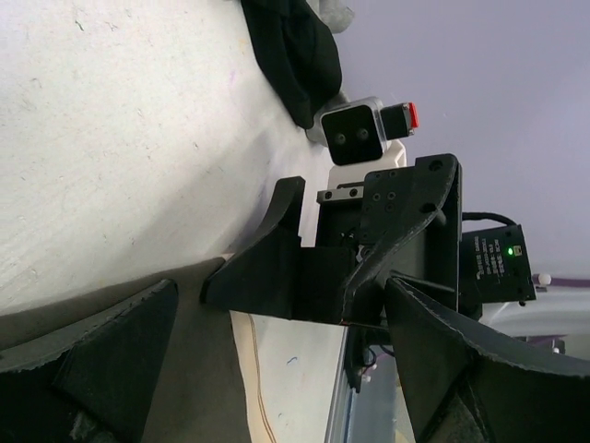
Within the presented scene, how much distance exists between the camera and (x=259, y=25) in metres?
0.271

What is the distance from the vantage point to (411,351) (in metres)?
0.113

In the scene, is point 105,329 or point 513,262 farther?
point 513,262

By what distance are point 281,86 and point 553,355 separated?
0.287 metres

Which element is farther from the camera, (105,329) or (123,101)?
(123,101)

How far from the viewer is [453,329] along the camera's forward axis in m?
0.091

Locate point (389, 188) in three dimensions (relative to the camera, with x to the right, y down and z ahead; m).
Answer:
(0.056, -0.023, 0.227)

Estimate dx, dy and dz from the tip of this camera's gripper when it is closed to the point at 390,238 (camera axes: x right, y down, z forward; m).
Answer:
(0.051, -0.018, 0.025)

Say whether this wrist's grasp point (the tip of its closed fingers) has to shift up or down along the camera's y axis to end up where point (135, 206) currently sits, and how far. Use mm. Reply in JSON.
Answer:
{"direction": "up", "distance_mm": 32}

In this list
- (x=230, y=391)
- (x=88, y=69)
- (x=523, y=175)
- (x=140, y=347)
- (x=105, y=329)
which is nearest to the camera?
(x=105, y=329)

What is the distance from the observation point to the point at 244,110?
258 millimetres

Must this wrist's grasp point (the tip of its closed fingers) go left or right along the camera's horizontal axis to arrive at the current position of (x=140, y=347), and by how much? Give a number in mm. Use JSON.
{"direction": "left", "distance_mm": 42}

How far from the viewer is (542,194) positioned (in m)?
0.662

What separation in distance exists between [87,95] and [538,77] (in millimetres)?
655

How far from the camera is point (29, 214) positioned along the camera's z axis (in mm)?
109

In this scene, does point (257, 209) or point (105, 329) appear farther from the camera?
point (257, 209)

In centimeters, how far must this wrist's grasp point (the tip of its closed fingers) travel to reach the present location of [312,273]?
9.0

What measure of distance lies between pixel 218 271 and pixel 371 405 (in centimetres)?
51.4

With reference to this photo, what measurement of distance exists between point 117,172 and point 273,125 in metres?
0.183

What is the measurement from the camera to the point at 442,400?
3.55 inches

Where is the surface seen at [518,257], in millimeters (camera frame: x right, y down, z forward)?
(157, 24, 258)

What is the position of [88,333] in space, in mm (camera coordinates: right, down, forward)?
(-52, 27, 87)

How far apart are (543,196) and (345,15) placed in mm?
515

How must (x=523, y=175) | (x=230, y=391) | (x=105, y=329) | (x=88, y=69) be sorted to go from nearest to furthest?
(x=105, y=329), (x=88, y=69), (x=230, y=391), (x=523, y=175)

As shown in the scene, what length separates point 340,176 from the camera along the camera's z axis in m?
0.274

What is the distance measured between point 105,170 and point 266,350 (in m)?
0.174

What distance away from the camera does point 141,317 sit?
0.369ft
